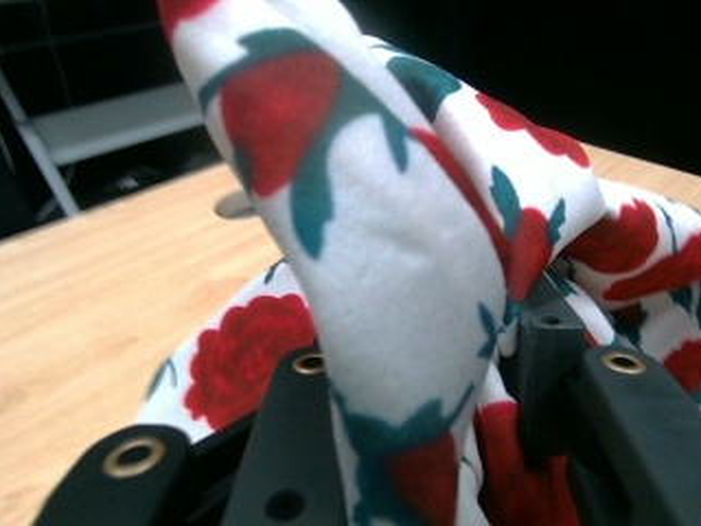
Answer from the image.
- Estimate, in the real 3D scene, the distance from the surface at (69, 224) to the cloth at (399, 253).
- 38.8cm
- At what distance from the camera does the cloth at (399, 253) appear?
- About 5.3cm from the camera.
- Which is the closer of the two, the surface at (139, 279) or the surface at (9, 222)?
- The surface at (139, 279), I think.
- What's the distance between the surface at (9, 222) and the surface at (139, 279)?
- About 166.2cm.
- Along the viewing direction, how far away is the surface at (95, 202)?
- That's 180.7cm.
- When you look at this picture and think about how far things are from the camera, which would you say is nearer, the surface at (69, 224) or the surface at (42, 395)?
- I'd say the surface at (42, 395).
